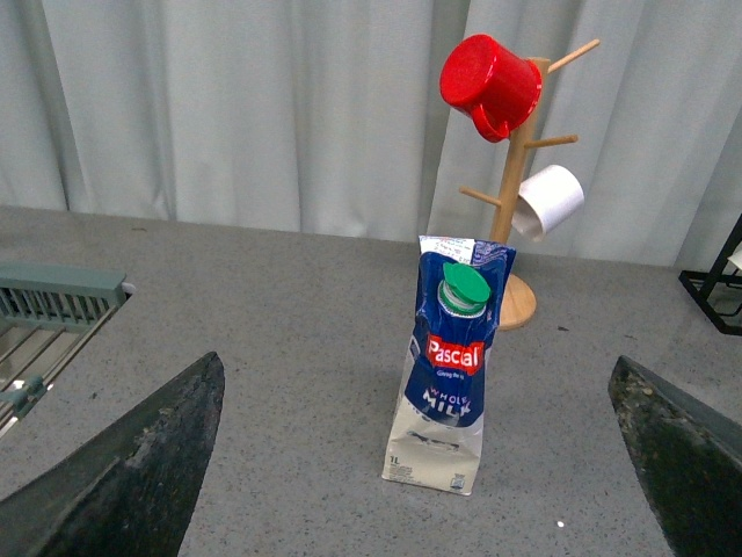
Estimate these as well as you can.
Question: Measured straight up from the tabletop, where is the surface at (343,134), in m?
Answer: It's 0.159 m up.

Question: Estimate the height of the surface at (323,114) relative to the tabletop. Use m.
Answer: It's 0.184 m up.

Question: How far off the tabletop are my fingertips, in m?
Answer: I'd estimate 0.274 m.

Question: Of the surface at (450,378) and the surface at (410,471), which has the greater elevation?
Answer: It's the surface at (450,378).

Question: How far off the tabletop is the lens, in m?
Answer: It's 0.345 m up.

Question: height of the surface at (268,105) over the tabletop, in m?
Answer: Its height is 0.191 m.

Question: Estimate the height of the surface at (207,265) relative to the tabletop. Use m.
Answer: Its height is 0.000 m.

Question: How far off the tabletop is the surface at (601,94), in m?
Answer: Its height is 0.241 m.

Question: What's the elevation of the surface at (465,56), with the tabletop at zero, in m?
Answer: It's 0.291 m up.

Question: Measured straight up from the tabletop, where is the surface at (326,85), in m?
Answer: It's 0.222 m up.

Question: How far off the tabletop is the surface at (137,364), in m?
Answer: Its height is 0.000 m.

